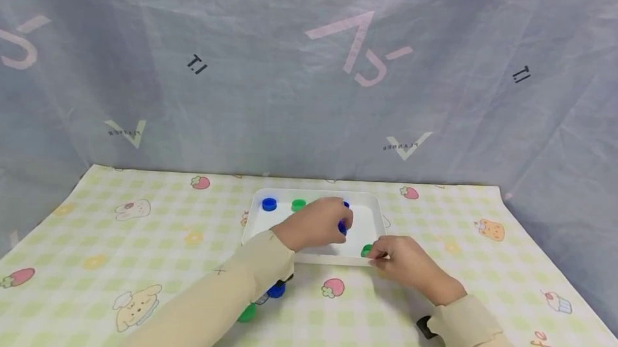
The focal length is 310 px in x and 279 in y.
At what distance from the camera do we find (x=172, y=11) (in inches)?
18.76

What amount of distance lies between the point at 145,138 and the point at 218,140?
17.2 centimetres

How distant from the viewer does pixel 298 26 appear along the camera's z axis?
0.49 m

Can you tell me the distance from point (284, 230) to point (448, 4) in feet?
1.57

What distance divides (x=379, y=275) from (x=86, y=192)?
0.66m

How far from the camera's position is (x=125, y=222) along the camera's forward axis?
2.091ft

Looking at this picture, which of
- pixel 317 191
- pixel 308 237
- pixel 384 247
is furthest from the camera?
pixel 317 191

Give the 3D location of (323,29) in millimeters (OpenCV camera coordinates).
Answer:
(24, -267, 497)

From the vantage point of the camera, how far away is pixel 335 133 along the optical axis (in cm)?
66.5

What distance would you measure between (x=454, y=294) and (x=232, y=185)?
20.67 inches

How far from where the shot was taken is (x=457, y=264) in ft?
1.91

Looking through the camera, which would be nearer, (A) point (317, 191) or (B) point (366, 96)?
(B) point (366, 96)

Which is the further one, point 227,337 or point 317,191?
point 317,191

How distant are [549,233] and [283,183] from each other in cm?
60.7

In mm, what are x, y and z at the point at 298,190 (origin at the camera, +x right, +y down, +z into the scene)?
(-26, 46, 744)

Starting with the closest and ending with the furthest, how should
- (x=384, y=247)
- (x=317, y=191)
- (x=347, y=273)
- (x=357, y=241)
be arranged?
1. (x=384, y=247)
2. (x=347, y=273)
3. (x=357, y=241)
4. (x=317, y=191)

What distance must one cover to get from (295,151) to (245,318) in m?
0.38

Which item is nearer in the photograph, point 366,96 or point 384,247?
point 384,247

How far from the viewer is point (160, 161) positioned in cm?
73.9

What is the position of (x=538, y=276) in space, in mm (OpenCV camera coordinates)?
(426, 213, 572)

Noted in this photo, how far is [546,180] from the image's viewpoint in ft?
2.14

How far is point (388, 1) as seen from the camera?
1.529ft

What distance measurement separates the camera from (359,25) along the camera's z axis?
0.49 m
